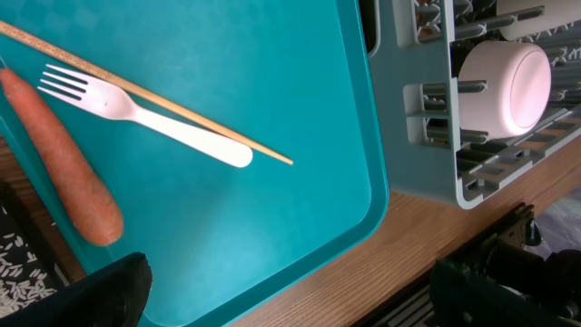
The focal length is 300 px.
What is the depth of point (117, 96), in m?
0.215
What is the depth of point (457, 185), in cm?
27.8
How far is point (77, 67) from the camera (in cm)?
20.4
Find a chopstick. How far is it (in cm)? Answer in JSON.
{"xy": [14, 33], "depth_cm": 18.6}
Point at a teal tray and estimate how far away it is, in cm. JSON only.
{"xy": [257, 62], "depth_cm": 26.6}
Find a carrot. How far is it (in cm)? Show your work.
Location: (92, 208)
Edges: (14, 73), (111, 243)
Apparent size = √((111 - 14)² + (243 - 73)²) = 196 px
Real size ≈ 12.7 cm
Distance from the camera = focal length · real size / apparent size = 300 · 12.7 / 196 = 19.4 cm
